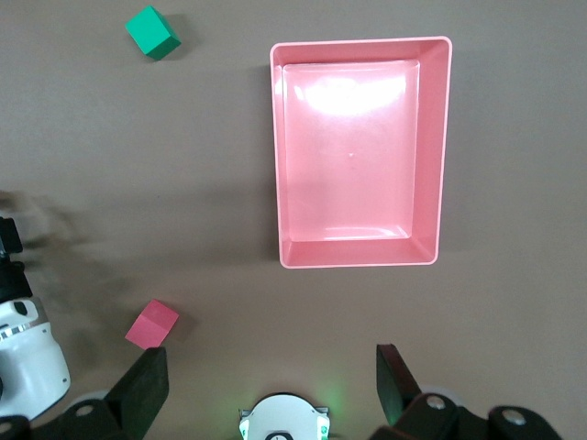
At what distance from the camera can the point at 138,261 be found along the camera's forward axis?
0.661m

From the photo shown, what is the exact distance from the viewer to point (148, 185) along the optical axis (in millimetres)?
622

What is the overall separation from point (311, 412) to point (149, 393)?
0.671 m

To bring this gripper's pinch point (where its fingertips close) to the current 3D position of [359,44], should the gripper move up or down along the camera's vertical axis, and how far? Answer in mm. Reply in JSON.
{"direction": "up", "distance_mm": 300}

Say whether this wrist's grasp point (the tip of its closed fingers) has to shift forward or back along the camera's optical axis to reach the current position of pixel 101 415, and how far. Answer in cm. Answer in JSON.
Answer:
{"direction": "back", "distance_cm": 6.2}

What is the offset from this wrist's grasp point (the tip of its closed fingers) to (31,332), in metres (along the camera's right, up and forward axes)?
(-0.342, -0.089, 0.306)

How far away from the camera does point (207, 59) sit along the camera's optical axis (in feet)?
1.852

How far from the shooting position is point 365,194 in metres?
0.619

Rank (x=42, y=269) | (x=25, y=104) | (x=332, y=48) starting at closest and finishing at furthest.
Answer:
(x=332, y=48) < (x=25, y=104) < (x=42, y=269)

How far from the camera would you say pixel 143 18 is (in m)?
0.506

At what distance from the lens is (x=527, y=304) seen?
67.0 cm

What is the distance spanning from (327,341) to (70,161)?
0.576 m

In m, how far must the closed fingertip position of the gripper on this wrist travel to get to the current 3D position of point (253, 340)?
0.571

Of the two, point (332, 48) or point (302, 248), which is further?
point (302, 248)

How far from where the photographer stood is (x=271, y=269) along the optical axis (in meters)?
0.660

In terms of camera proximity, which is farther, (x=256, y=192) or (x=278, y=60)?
(x=256, y=192)

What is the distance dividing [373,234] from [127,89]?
0.485 meters

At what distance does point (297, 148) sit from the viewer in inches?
23.59

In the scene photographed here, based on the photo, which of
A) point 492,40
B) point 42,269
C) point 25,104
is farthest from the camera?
point 42,269

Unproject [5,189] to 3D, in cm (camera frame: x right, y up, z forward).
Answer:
(-51.8, 5.7, 62.7)

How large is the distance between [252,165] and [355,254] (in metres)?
0.229

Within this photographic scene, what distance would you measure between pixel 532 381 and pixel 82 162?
37.87 inches

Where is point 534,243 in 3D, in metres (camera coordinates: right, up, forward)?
(0.432, -0.040, 0.636)

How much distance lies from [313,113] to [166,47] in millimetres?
247

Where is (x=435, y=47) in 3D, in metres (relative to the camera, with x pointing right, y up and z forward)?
(0.194, 0.243, 0.489)

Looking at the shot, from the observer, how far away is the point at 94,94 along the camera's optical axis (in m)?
0.582
